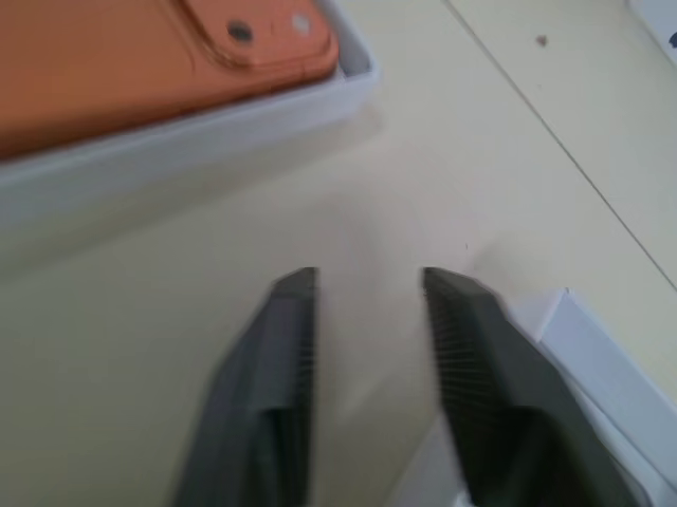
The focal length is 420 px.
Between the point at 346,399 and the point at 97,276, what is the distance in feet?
0.216

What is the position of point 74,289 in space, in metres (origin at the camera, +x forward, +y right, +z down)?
(0.093, -0.058, 0.008)

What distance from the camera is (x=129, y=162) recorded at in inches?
3.98

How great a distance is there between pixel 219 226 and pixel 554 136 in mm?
180

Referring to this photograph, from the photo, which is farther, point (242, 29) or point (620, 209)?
point (620, 209)

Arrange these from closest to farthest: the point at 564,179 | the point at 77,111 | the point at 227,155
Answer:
1. the point at 77,111
2. the point at 227,155
3. the point at 564,179

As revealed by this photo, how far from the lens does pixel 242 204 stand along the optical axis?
0.391 feet

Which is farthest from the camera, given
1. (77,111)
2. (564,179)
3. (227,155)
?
(564,179)

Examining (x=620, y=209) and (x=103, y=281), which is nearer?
(x=103, y=281)

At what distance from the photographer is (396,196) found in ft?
0.477

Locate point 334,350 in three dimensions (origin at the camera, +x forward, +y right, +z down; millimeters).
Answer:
(108, 0, 25)

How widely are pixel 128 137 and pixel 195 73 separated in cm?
2.4

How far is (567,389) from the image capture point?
0.063 metres

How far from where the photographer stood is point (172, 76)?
10.2cm

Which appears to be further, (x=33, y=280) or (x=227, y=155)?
(x=227, y=155)

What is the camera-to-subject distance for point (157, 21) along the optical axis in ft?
0.349

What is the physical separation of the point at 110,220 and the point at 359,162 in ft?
0.261

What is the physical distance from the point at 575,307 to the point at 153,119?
119mm

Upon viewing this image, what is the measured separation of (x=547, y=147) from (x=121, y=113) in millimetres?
189

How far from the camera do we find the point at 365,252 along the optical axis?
0.425 feet

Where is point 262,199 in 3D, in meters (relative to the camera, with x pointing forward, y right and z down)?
(0.122, -0.021, -0.016)

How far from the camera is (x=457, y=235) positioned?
15.2 cm

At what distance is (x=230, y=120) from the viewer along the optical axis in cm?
11.2
